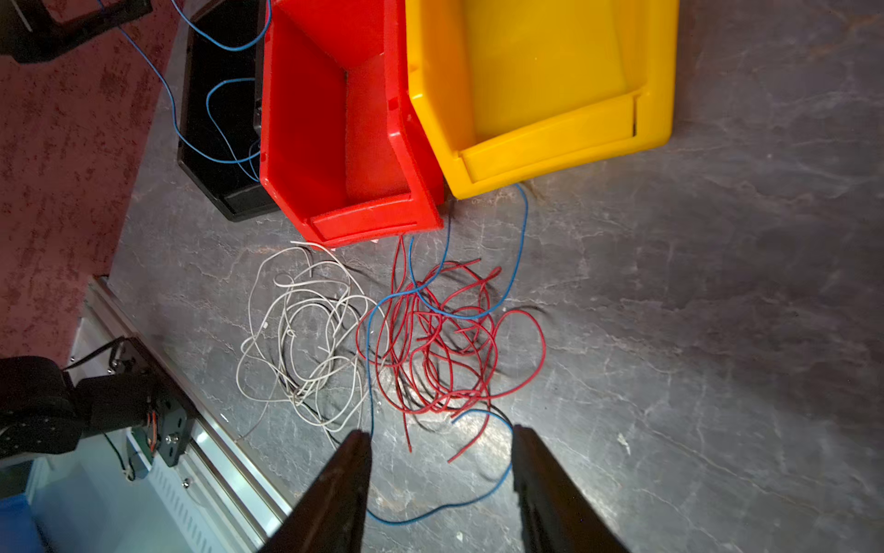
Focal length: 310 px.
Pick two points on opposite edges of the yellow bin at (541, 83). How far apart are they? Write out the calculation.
Actual size ≈ 12.6 cm
Opposite edges: (412, 99), (673, 99)
Size in the image = 673 − 412 = 261 px
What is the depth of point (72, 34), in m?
0.214
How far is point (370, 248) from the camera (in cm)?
27.3
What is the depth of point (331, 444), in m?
0.268
